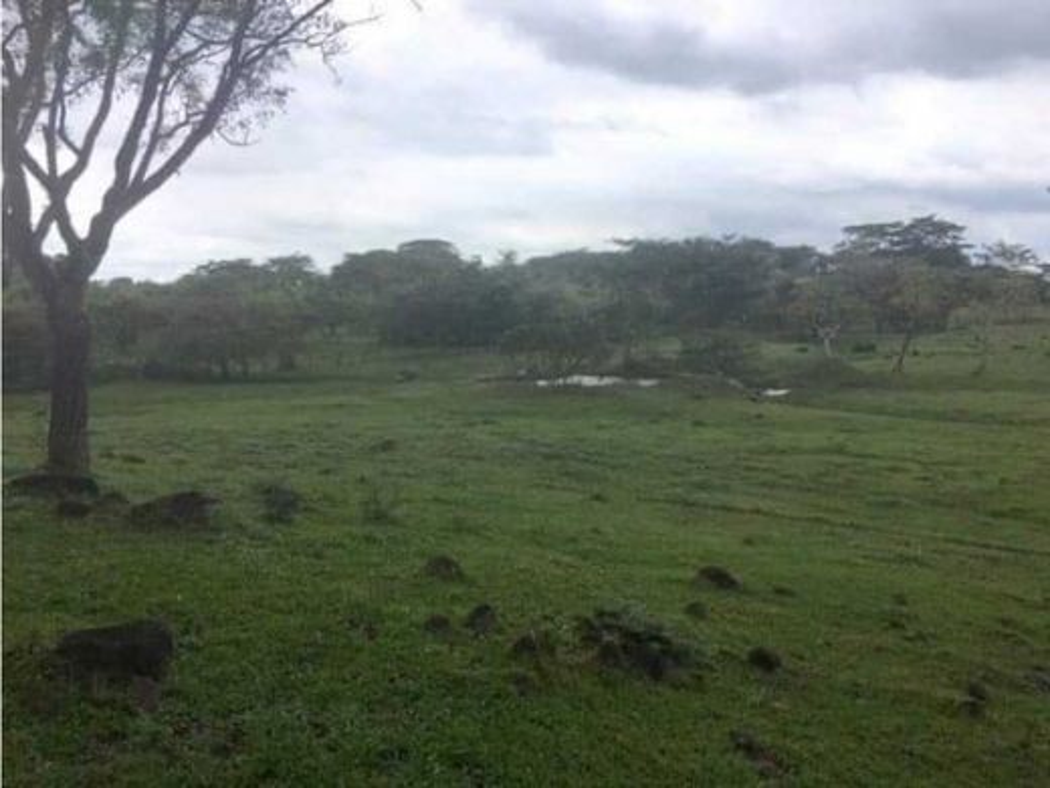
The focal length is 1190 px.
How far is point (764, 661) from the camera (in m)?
12.156
